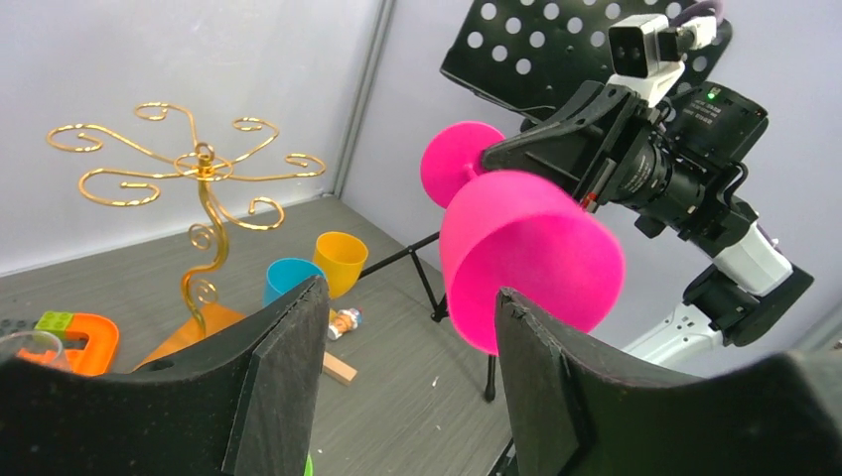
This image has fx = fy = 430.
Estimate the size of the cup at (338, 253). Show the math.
Physical span ≈ 9.8 cm
Endpoints: (329, 232), (353, 284)
Span in the image = √((353 − 329)² + (284 − 232)²) = 57 px
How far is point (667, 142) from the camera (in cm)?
36.6
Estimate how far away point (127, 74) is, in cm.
64.1
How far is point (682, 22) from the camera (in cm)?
31.6
